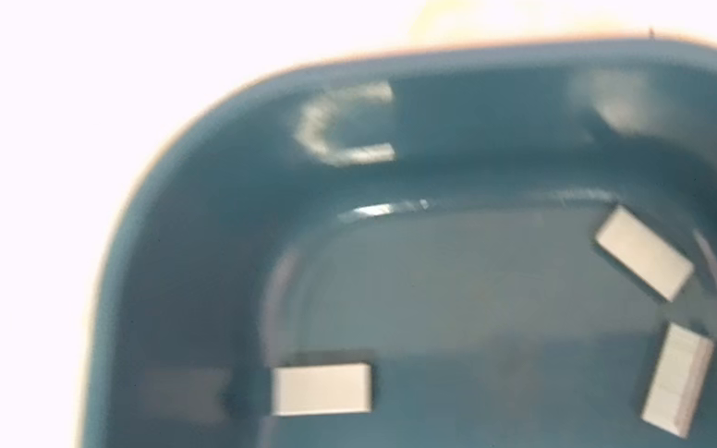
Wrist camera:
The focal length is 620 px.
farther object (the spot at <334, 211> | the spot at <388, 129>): The spot at <334, 211>
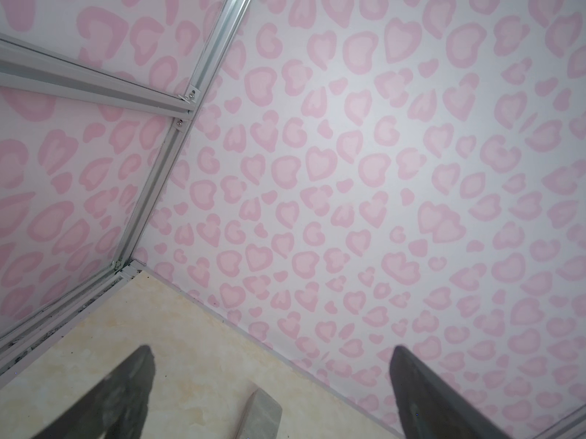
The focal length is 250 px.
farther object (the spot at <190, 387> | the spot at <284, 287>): The spot at <284, 287>
